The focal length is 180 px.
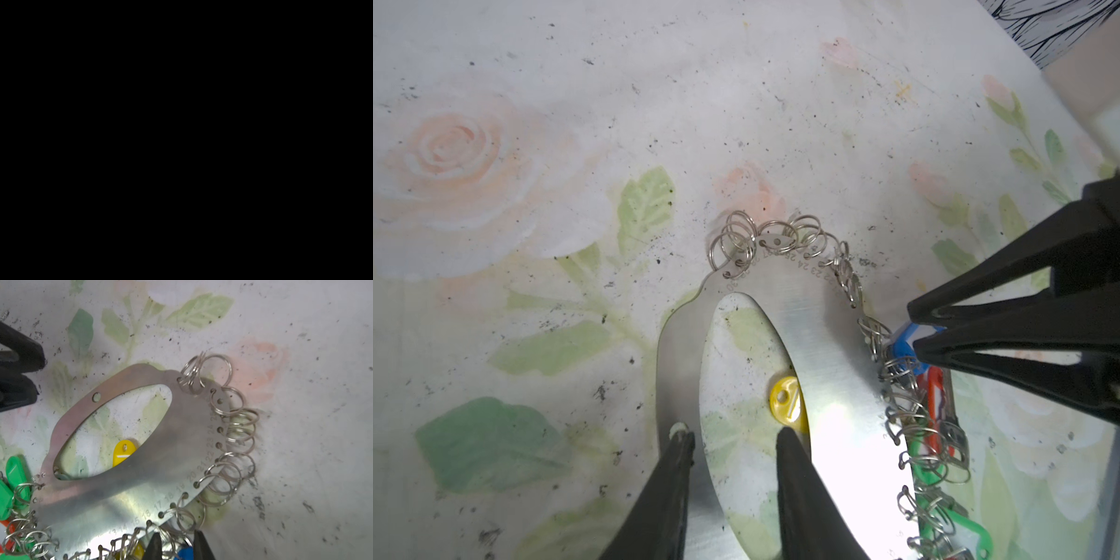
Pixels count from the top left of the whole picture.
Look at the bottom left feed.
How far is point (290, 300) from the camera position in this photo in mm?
140

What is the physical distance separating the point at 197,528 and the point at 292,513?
5.8 centimetres

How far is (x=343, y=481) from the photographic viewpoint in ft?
0.35

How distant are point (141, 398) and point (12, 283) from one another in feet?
0.78

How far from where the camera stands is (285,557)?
0.10 metres

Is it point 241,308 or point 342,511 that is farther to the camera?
point 241,308

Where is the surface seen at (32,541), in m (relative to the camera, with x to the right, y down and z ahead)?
(-0.120, 0.089, 0.128)

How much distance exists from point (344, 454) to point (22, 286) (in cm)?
34.8

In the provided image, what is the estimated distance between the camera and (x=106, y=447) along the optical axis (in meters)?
0.14

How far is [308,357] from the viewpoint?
0.418ft

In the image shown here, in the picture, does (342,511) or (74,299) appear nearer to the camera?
(342,511)

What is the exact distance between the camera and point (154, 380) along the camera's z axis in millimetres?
149

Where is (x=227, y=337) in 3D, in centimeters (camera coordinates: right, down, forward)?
(3.0, -5.7, 14.4)

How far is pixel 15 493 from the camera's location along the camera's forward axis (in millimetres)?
148

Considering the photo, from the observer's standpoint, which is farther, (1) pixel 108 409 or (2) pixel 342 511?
(1) pixel 108 409

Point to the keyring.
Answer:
(161, 462)

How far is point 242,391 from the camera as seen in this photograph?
5.17 inches

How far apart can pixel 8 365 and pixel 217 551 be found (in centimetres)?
16.5
